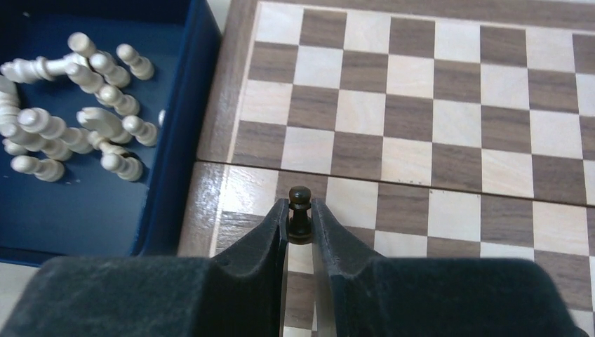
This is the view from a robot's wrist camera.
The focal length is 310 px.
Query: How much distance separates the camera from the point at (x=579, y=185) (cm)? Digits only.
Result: 18.1
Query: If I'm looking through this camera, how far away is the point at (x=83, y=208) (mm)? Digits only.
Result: 211
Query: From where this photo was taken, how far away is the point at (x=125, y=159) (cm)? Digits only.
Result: 20.4
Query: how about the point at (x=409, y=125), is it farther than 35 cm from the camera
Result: No.
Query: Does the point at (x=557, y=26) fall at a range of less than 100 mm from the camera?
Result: No.
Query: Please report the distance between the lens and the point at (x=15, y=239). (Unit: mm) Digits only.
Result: 208
